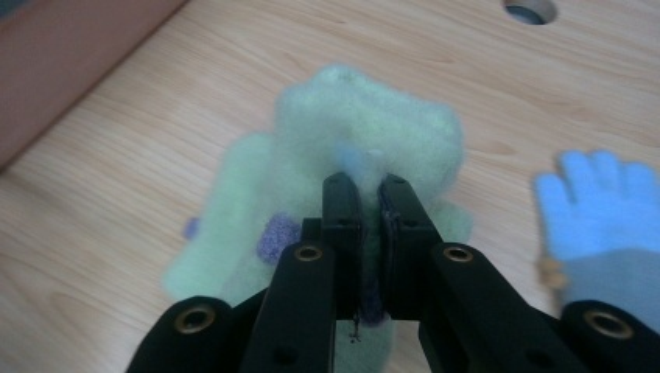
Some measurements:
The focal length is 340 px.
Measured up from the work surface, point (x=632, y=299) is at 1.7 centimetres.
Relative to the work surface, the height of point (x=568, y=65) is 0.0 centimetres.
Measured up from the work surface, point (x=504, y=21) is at 0.0 centimetres.
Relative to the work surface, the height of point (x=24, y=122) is 1.8 centimetres.
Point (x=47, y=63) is 3.9 centimetres above the work surface.
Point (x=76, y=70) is 2.2 centimetres above the work surface.
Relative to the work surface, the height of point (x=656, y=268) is 1.5 centimetres.
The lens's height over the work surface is 20.3 centimetres.
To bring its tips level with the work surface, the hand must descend 10.0 centimetres.
